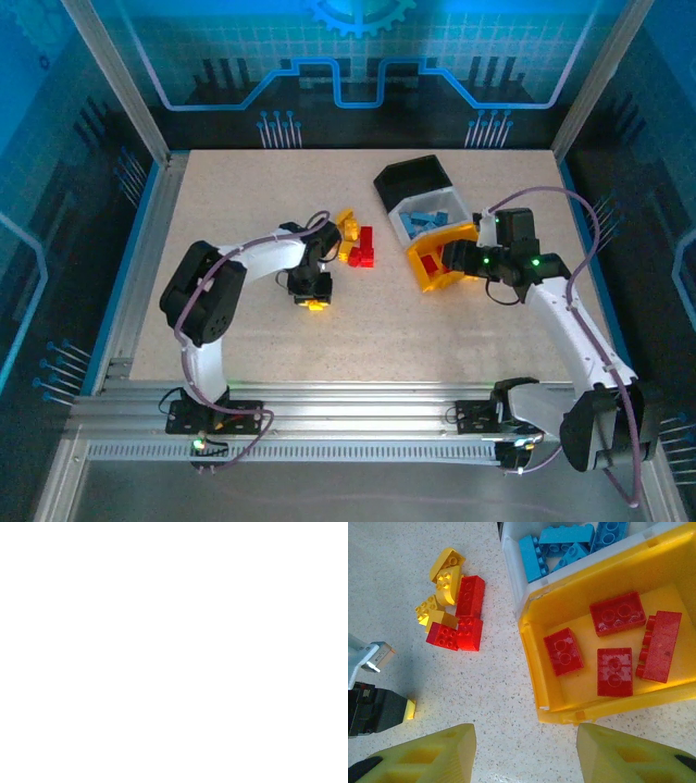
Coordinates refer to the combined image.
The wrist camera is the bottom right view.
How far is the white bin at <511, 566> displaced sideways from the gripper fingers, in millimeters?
Left: 16 mm.
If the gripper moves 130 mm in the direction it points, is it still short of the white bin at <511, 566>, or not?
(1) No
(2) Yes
2
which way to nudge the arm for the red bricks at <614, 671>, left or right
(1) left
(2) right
2
